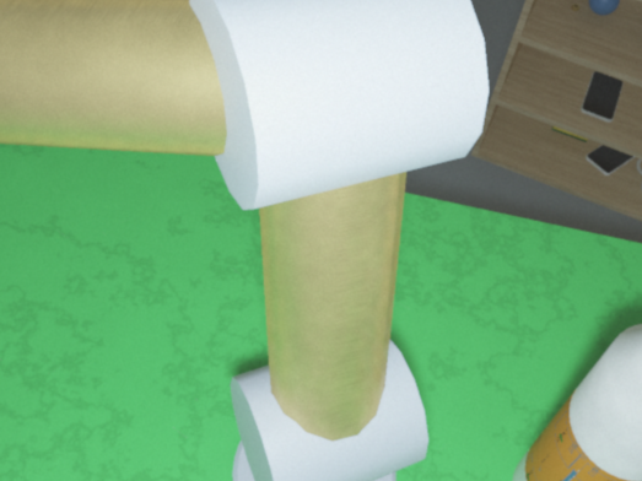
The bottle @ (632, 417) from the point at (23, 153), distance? Roughly 69.7 centimetres.
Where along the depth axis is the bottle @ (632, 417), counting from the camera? Roughly 48.6 centimetres.
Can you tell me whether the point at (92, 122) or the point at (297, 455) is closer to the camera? The point at (92, 122).
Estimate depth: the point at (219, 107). Roughly 35.9 centimetres.
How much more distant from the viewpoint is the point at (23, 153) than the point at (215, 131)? Roughly 50.7 centimetres.
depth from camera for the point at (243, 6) Roughly 32.4 centimetres.
